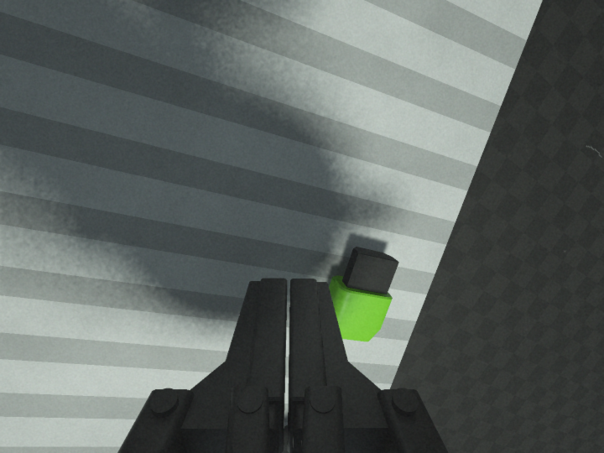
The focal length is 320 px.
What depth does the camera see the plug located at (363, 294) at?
roughly 11.3 cm
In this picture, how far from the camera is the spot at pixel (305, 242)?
roughly 11.7 cm
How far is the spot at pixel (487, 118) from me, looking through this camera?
roughly 12.0 cm
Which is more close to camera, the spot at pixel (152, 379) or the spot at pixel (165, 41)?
the spot at pixel (165, 41)
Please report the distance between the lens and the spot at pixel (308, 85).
roughly 10.2 cm
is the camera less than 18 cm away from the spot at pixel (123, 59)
yes
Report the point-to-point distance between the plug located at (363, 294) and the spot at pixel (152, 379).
roughly 8.5 cm
